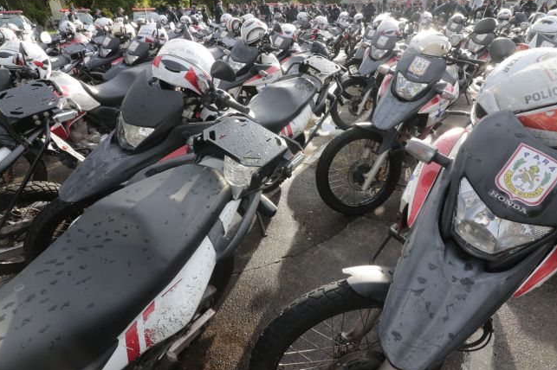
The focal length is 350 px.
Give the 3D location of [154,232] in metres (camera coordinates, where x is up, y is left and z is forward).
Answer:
(-0.17, 0.44, 1.26)

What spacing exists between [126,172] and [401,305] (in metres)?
1.86

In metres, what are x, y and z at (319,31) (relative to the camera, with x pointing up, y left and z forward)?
(4.00, -1.07, 9.04)

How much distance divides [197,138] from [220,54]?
5.22 m

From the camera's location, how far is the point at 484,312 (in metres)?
1.00

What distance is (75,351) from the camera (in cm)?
97

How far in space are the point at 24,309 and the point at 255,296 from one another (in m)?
1.48

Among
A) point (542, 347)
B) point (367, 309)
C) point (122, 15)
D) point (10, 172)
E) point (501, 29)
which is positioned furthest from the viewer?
point (122, 15)

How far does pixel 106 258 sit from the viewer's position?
1.14 m

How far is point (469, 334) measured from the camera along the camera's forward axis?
100cm

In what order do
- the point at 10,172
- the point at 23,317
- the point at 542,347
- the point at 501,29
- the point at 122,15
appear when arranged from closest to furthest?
the point at 23,317 → the point at 542,347 → the point at 10,172 → the point at 501,29 → the point at 122,15

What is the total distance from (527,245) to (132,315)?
124cm

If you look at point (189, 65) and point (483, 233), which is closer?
point (483, 233)

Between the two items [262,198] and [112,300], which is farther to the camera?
[262,198]

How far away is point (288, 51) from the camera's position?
624 centimetres

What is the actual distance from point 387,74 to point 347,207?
4.49ft

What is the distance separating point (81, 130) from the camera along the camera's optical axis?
361cm

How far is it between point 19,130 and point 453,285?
2636mm

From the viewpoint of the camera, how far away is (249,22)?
17.6ft

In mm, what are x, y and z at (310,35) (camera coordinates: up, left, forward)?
(3890, -849, 9051)

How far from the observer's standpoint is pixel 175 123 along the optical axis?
247 cm

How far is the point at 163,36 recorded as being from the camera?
714 centimetres

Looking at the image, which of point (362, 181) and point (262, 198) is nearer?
point (262, 198)
